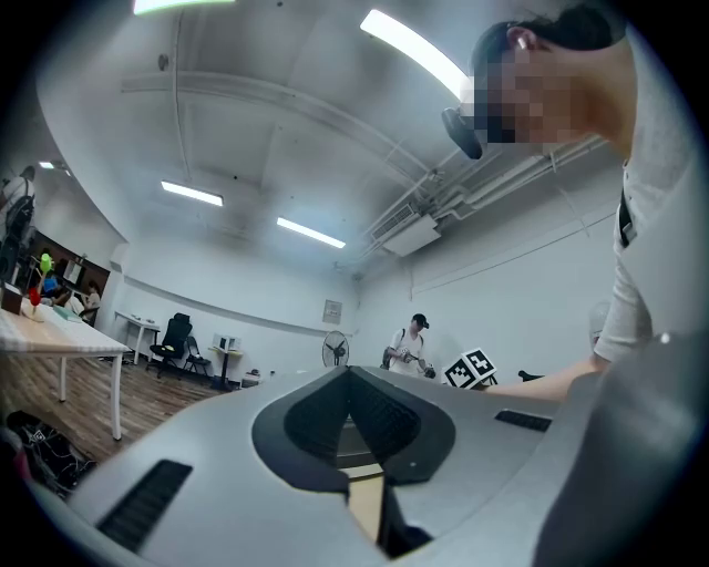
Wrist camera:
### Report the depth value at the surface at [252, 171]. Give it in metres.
2.200 m

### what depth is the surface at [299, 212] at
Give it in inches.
119.4 in

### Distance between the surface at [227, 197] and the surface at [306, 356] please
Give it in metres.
3.769 m

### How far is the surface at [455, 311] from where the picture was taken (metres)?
2.152 m

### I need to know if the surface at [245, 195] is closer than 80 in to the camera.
no

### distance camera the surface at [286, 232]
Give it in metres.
3.607 m

